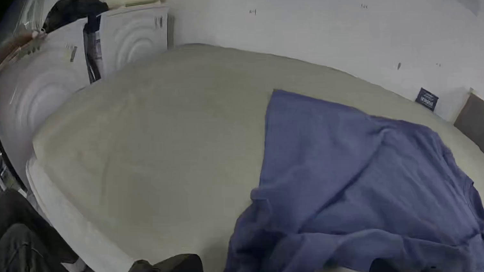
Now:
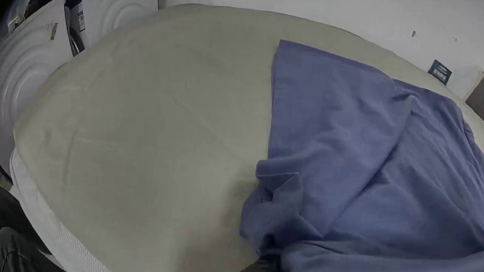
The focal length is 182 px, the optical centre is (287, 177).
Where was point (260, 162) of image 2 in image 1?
[253, 189]
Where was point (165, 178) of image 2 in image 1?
[187, 195]
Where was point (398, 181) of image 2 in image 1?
[358, 199]
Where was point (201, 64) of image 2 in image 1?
[210, 110]
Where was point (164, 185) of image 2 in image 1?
[187, 199]
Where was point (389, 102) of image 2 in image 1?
[364, 136]
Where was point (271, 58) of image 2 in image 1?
[265, 106]
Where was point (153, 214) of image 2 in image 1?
[178, 218]
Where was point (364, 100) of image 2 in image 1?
[337, 138]
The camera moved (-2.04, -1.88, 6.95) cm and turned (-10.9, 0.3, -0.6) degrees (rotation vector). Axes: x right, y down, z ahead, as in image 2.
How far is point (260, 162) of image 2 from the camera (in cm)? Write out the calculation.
In image 1: (253, 189)
Lens distortion: small
With the camera's turn undone = (253, 189) rotated by (10.9, -0.3, 0.6) degrees = (252, 154)
Disparity in x = 252 - 260 = -8 px, too small to triangulate
Depth ~ 15.3 cm
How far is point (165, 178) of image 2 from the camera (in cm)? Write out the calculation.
In image 1: (187, 195)
Lens distortion: too large to triangulate
Depth ~ 13.1 cm
